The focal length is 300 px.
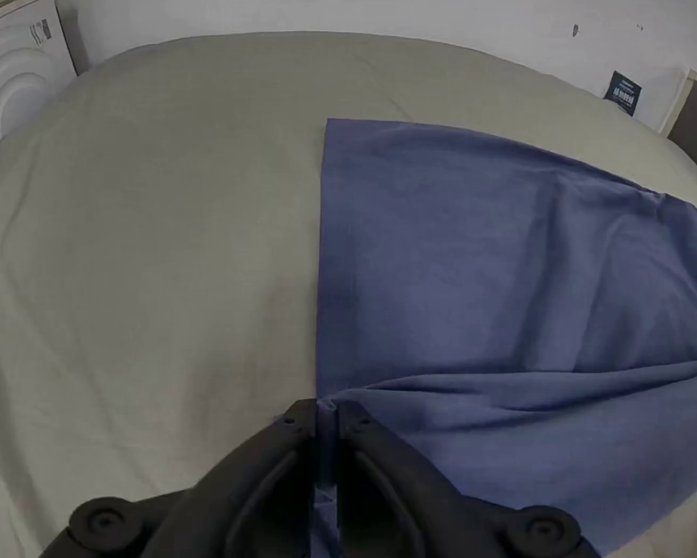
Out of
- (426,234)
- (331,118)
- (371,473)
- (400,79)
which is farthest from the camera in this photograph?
(400,79)

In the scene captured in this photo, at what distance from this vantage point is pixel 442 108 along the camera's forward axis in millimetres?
310

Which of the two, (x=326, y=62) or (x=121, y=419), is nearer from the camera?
(x=121, y=419)

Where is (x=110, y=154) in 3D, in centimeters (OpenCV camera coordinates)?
(-24.3, -12.9, 22.8)

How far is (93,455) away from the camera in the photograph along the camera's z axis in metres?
0.096

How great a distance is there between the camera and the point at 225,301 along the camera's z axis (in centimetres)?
15.2

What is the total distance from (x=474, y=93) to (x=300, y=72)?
255 millimetres

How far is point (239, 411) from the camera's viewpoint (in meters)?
0.122

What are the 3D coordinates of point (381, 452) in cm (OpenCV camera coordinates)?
(1.0, 4.8, 7.5)

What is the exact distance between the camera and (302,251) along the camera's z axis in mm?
174

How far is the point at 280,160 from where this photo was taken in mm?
224

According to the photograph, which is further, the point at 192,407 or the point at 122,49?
the point at 122,49

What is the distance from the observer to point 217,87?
32.2 cm

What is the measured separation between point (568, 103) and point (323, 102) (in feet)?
1.827

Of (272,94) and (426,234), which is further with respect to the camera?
(272,94)

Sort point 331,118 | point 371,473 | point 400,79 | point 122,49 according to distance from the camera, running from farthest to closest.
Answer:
point 122,49 > point 400,79 > point 331,118 > point 371,473

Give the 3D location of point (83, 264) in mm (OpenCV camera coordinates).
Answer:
(-183, -10, 155)

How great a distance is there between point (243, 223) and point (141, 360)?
10.3cm

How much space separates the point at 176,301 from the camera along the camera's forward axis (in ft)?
0.488

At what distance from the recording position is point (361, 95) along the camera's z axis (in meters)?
0.311

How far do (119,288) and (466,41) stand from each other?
38.18 inches

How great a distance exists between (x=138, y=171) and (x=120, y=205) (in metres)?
0.044

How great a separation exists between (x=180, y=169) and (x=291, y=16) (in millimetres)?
738
